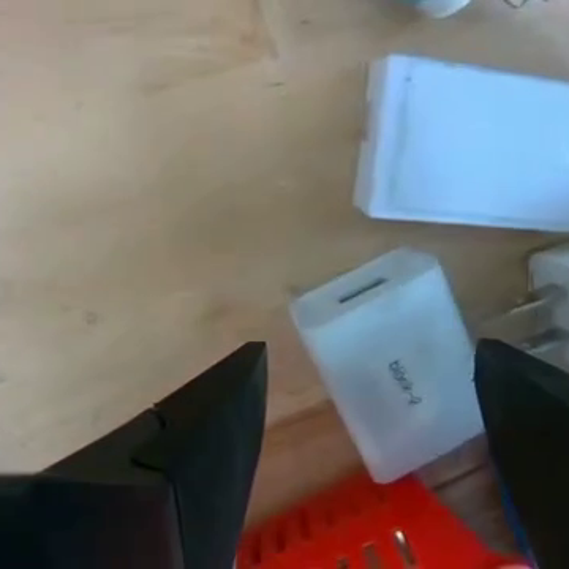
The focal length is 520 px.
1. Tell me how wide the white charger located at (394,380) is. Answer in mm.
36 mm
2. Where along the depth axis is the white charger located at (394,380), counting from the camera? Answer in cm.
12.3 cm
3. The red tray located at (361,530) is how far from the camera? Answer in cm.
13.5 cm
